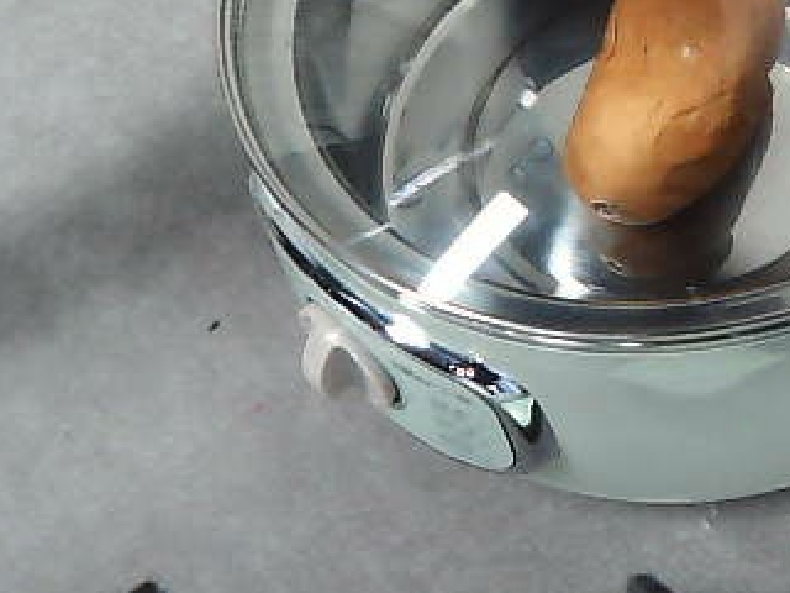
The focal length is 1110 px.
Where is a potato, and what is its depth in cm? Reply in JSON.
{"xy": [675, 105], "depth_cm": 32.2}
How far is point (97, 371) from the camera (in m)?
0.451
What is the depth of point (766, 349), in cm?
25.6
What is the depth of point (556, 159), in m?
0.398
